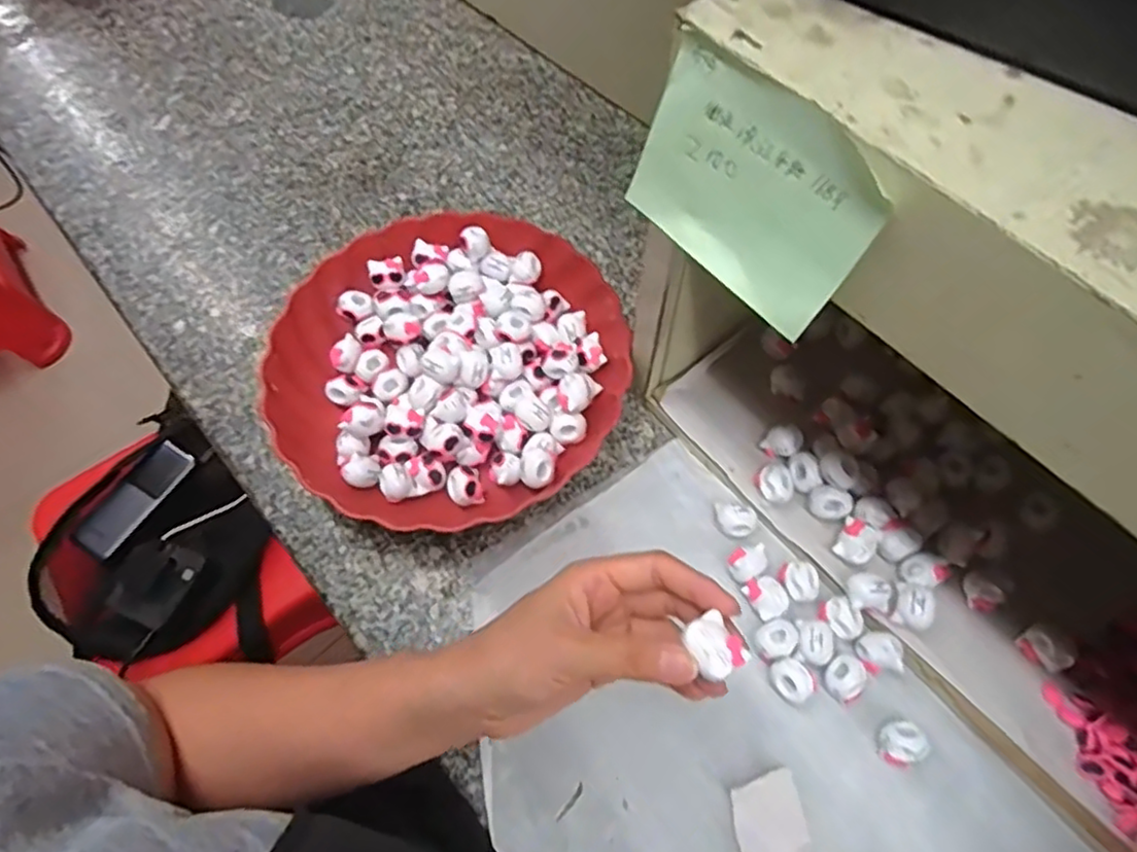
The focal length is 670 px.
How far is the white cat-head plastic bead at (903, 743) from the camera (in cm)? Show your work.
Opposite edges: (876, 743), (929, 743)
Physical span ≈ 2.9 cm
Span in the image = 929 - 876 = 53 px
Depth = focal length * physical span / span in the image = 670 * 2.9 / 53 = 36.7 cm
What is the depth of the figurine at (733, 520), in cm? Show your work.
Opposite edges: (715, 520), (758, 520)
Physical span ≈ 2.8 cm
Span in the image = 758 - 715 = 43 px
Depth = focal length * physical span / span in the image = 670 * 2.8 / 43 = 43.6 cm
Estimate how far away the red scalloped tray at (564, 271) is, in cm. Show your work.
Opposite edges: (258, 371), (634, 371)
Physical span ≈ 26.4 cm
Span in the image = 634 - 258 = 376 px
Depth = focal length * physical span / span in the image = 670 * 26.4 / 376 = 47.0 cm
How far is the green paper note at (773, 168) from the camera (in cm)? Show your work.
Opposite edges: (667, 77), (872, 242)
Physical span ≈ 9.8 cm
Span in the image = sqrt((872 - 667)^2 + (242 - 77)^2) = 263 px
Depth = focal length * physical span / span in the image = 670 * 9.8 / 263 = 25.0 cm
